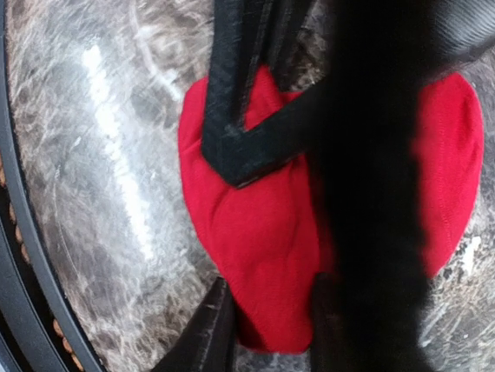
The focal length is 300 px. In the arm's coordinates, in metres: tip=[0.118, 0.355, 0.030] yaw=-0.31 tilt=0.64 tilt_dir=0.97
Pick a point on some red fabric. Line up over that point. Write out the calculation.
Red fabric: at (262, 232)
Going straight down, the gripper lands at: (272, 287)
Error right in the picture ~ -0.005 m
Error up in the picture ~ 0.017 m
Picture right, in the arm's axes = (cos(yaw), sin(yaw)) = (cos(-0.31), sin(-0.31)) = (0.952, -0.305)
Picture up, in the arm's axes = (-sin(yaw), cos(yaw)) = (0.305, 0.952)
Move = error right * picture right + error up * picture up = -0.005 * (0.952, -0.305) + 0.017 * (0.305, 0.952) = (0.000, 0.018) m
Target = tip + move = (0.118, 0.355) + (0.000, 0.018) = (0.118, 0.373) m
Distance to move = sqrt(0.000**2 + 0.018**2) = 0.018 m
Lined up already (within 0.02 m)? 0.018 < 0.02, so yes
